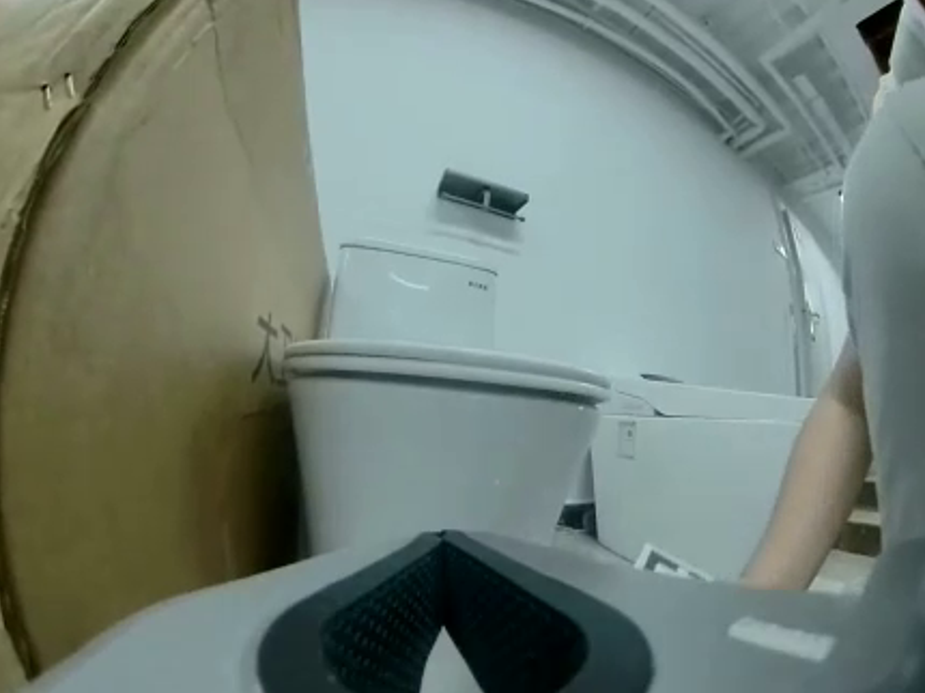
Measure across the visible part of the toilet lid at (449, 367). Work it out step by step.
True size ≈ 26.7 cm
Endpoints: (287, 353), (606, 382)
Size in pixels = √((606 − 287)² + (382 − 353)²) = 320 px
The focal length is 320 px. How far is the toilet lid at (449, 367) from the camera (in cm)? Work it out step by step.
Depth = focal length × true size ÷ size in pixels = 320 × 26.7 ÷ 320 = 26.7 cm
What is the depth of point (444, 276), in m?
0.707
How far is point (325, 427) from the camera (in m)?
0.253
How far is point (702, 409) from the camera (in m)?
0.635
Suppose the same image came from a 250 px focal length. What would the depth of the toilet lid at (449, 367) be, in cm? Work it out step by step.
Depth = focal length × true size ÷ size in pixels = 250 × 26.7 ÷ 320 = 20.9 cm
